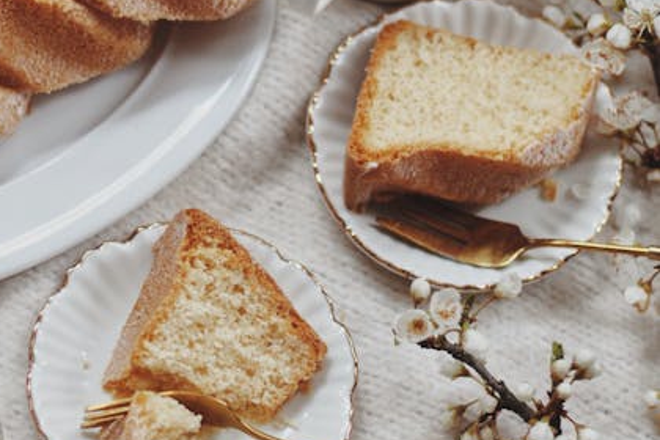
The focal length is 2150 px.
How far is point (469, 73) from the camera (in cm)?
74.9
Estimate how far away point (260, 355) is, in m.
0.71
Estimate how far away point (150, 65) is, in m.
0.76
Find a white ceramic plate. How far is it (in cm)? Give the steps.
Location: (96, 337)
Edge pixels: (30, 349), (351, 396)
Size in pixels = sqrt((351 - 30)**2 + (396 - 349)**2) = 324 px
True size ~ 10.8 cm
Distance from the camera = focal length * true size / size in pixels = 2150 * 10.8 / 324 = 71.7 cm
